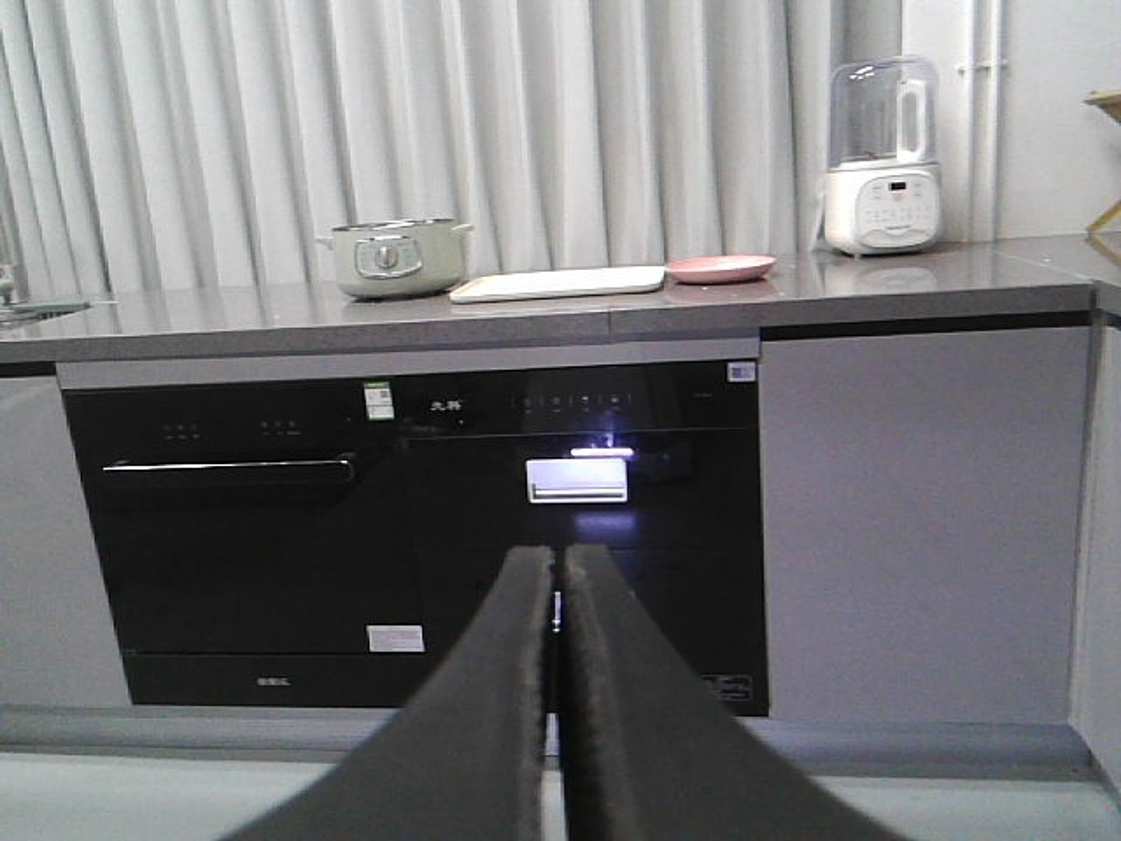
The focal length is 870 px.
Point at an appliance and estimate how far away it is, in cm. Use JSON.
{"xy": [881, 179], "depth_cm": 163.9}
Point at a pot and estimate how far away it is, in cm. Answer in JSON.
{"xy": [398, 258], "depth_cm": 159.4}
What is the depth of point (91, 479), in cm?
155.8
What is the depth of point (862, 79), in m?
1.705
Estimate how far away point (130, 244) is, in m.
2.142
